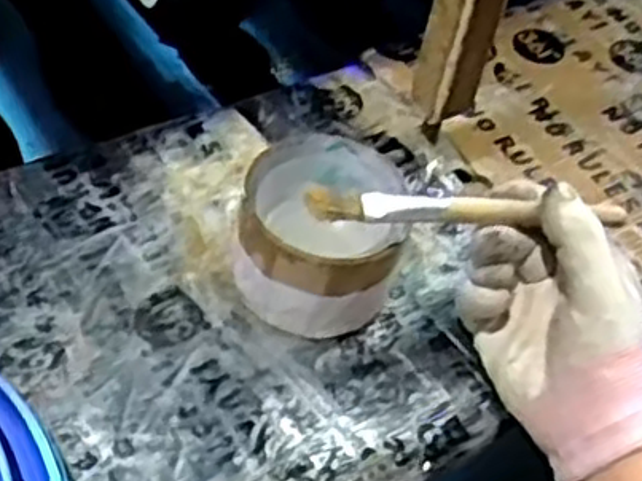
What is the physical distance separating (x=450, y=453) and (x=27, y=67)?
1.208 feet

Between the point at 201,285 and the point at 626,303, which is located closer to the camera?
the point at 626,303

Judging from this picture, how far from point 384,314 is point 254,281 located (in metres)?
0.069

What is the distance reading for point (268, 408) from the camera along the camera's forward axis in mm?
432

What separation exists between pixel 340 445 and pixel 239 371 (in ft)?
0.183

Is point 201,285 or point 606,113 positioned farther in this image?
point 606,113

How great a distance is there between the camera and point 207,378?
1.452ft

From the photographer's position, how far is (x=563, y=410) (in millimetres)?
430

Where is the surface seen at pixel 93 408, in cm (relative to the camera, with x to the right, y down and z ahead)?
(-10.0, 7.4, 42.6)

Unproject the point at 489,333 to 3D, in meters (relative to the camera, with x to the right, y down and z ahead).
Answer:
(0.076, 0.043, 0.461)

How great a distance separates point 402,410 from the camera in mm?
446

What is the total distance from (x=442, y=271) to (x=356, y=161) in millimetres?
73

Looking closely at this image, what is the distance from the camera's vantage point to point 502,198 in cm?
44.3

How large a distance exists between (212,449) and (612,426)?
0.542ft

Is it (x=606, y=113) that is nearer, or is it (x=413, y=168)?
(x=413, y=168)

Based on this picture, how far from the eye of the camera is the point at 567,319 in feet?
1.391

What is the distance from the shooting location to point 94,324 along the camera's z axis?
17.78 inches

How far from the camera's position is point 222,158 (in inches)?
20.94

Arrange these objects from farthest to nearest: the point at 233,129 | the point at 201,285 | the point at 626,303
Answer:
the point at 233,129 → the point at 201,285 → the point at 626,303

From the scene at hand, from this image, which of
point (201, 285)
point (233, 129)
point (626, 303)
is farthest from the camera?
point (233, 129)

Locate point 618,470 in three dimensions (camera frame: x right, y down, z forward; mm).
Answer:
(121, 95, 416)

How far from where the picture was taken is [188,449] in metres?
0.417

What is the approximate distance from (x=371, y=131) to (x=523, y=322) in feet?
0.478
